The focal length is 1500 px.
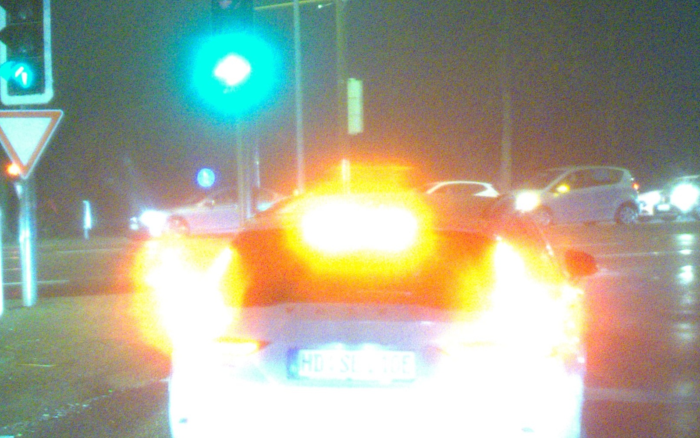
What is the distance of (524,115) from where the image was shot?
52405 millimetres

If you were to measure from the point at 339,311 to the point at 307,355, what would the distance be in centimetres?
22

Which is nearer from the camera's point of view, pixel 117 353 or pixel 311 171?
pixel 117 353

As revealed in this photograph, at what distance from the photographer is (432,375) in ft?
19.5

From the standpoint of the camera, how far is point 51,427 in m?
9.64

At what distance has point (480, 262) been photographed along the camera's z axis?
19.8ft

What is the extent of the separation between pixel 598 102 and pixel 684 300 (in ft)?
158

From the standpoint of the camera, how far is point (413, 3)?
64283 millimetres

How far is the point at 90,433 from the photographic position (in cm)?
925

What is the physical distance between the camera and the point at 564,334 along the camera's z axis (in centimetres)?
630

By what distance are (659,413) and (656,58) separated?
57110 millimetres

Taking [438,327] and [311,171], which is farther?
[311,171]

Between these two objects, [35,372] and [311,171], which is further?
[311,171]

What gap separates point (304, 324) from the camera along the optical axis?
236 inches

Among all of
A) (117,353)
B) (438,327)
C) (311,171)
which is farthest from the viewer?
(311,171)

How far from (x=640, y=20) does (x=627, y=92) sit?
3.46 meters

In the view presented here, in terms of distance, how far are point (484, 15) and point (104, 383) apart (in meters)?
41.6

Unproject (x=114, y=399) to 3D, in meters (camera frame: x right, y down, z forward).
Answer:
(-1.62, 1.23, 10.36)

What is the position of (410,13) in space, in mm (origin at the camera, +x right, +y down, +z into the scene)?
(2567, -8718, 64266)

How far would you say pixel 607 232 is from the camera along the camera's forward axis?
33663 mm

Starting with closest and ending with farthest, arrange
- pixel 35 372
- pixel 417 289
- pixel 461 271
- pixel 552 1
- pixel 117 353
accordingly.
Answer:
pixel 417 289, pixel 461 271, pixel 35 372, pixel 117 353, pixel 552 1

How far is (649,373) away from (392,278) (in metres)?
6.19

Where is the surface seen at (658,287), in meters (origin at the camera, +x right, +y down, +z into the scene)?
(3.90, 0.86, 18.99)
